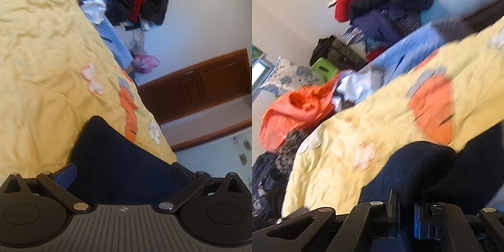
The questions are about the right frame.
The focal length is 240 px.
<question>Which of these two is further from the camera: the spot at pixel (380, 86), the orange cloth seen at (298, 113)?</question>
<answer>The orange cloth seen at (298, 113)</answer>
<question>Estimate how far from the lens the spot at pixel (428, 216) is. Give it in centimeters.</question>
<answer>9.6 centimeters</answer>
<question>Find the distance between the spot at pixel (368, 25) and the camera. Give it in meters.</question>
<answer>1.363 meters</answer>
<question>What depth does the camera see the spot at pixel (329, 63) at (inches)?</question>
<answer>88.0 inches</answer>
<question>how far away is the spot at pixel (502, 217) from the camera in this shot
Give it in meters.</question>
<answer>0.078 meters</answer>
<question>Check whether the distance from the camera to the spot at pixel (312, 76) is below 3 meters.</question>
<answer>Yep</answer>
